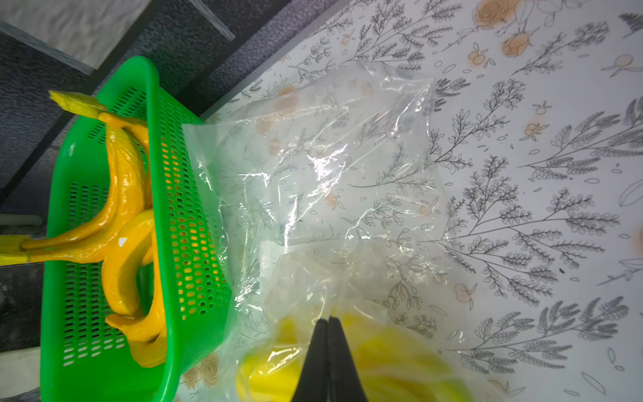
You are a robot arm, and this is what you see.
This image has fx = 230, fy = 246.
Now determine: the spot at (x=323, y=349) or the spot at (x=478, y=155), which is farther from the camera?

Of the spot at (x=323, y=349) and the spot at (x=478, y=155), the more distant from the viewpoint is the spot at (x=478, y=155).

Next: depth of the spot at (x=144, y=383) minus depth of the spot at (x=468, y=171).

From the viewpoint, the spot at (x=144, y=383) is farther than the spot at (x=468, y=171) by approximately 9.3cm.

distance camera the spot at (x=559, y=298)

Relative to the camera, the spot at (x=559, y=298) sits at a depth of 15.4cm.

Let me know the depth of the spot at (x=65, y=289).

The camera's distance to the spot at (x=65, y=289) comes out to 30.6cm.

